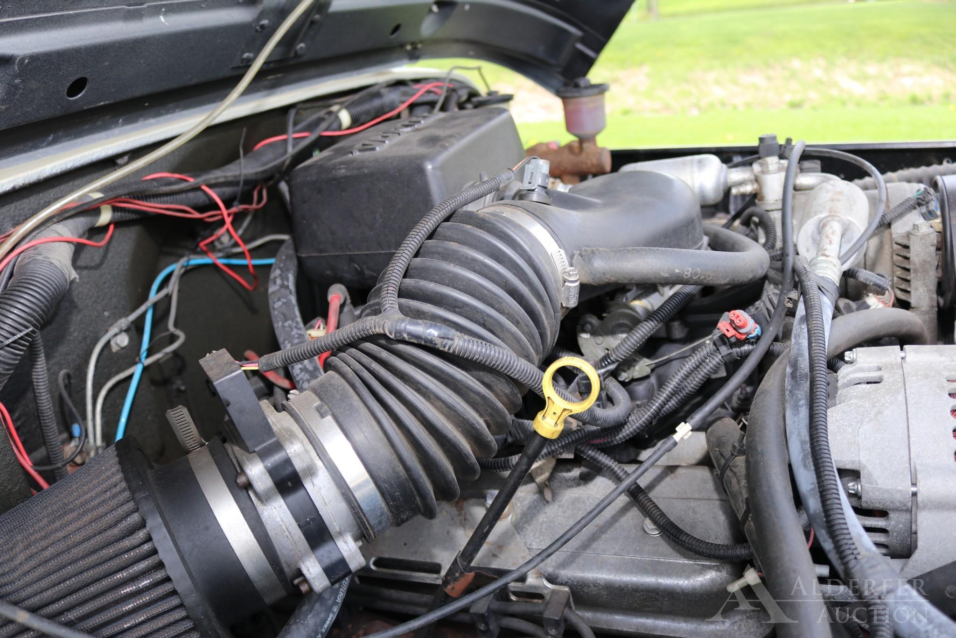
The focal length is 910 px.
(1) How wide is the black ribbed air intake hose at (438,386) from the gripper's point of view? [centimeters] Just the number.
Solution: 11.5
(2) Compute the depth of the black ribbed air intake hose at (438,386) in camera coordinates. [centimeters] Just the number.
Solution: 57.3
(3) From the camera, how far is the blue wire at (150,328)? [centimeters] Just the number.
Solution: 83.6
